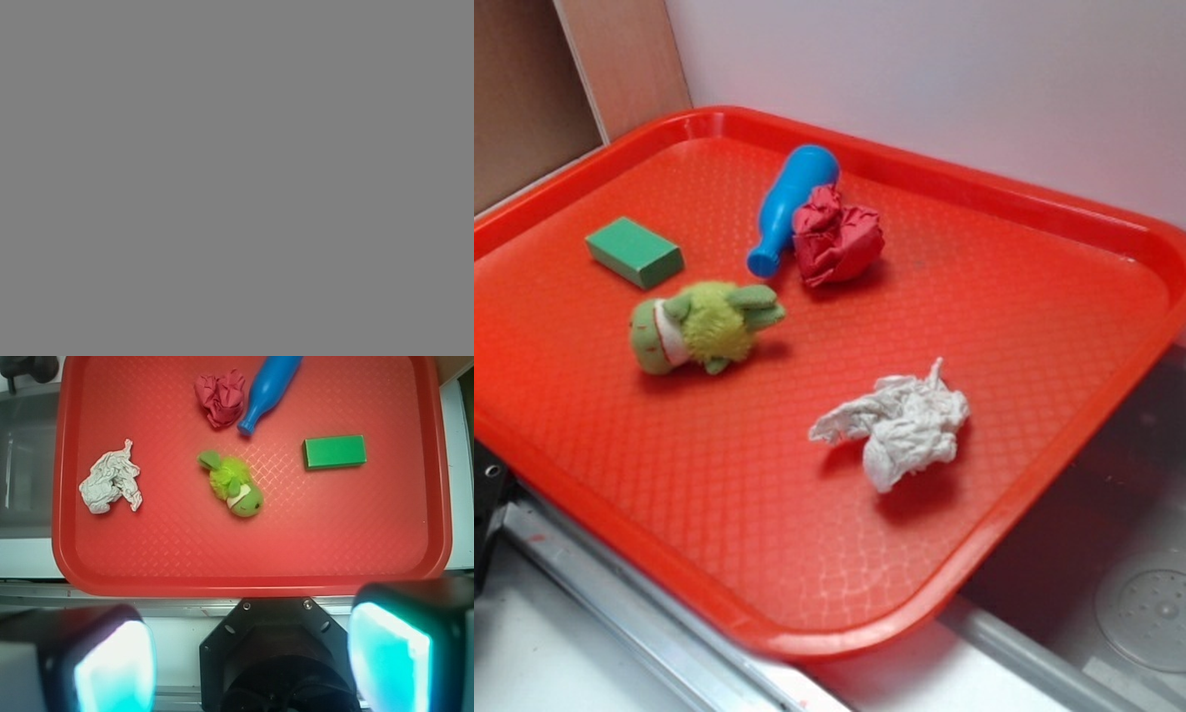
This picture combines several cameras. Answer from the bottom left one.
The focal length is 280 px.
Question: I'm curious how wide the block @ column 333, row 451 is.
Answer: 3.2 cm

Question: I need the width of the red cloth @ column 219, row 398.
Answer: 4.3 cm

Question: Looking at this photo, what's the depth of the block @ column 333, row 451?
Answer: 27.9 cm

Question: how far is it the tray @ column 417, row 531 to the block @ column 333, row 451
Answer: 12.6 cm

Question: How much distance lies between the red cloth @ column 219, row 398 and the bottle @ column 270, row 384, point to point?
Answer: 5.3 cm

